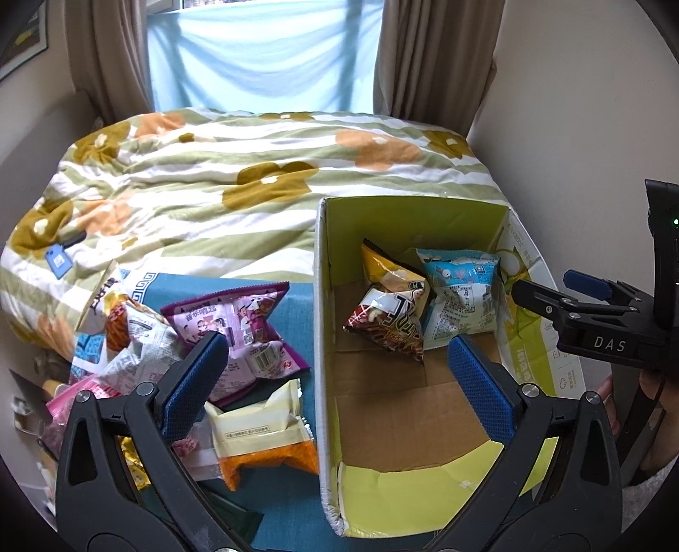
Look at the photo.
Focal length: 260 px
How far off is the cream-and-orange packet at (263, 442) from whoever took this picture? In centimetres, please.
17.8 centimetres.
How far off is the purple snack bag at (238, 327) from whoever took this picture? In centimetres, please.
22.6 centimetres.
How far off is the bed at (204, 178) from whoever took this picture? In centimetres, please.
70.9 centimetres.
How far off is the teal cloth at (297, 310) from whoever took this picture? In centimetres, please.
31.6 centimetres.
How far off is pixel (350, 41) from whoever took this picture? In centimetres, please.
92.3 centimetres.
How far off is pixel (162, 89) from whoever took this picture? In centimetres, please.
94.4 centimetres.
